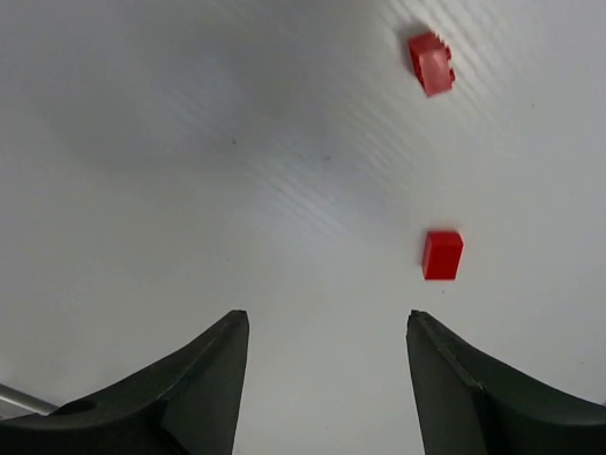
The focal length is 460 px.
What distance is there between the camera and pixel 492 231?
8.79 inches

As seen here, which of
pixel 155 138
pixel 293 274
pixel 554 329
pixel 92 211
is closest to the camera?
pixel 155 138

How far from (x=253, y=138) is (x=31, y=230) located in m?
0.121

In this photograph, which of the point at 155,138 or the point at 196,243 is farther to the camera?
the point at 196,243

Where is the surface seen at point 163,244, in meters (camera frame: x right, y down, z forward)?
(-0.069, 0.009, 0.231)

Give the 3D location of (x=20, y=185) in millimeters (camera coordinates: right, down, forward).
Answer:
(-127, -19, 213)

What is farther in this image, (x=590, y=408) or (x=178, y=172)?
(x=178, y=172)

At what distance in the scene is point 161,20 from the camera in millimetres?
173

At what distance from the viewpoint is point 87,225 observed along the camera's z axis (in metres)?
0.225

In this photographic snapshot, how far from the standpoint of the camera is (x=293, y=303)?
253 millimetres

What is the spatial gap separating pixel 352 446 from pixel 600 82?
0.955 feet

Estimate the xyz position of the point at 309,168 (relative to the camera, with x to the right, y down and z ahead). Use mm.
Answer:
(3, -26, 205)

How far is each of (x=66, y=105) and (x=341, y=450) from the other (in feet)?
0.974

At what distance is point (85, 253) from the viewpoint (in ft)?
0.772

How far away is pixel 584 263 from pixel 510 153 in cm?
8.7

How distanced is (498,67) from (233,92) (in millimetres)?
106

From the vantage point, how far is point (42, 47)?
7.06 inches

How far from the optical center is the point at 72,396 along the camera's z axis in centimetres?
30.5

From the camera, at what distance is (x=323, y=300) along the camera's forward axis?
25.1 centimetres

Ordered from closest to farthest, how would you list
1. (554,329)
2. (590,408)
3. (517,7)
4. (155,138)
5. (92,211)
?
1. (590,408)
2. (517,7)
3. (155,138)
4. (92,211)
5. (554,329)

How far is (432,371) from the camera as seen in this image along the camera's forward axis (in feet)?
0.353

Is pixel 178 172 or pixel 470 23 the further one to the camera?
pixel 178 172

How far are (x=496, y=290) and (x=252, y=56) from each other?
0.176 m
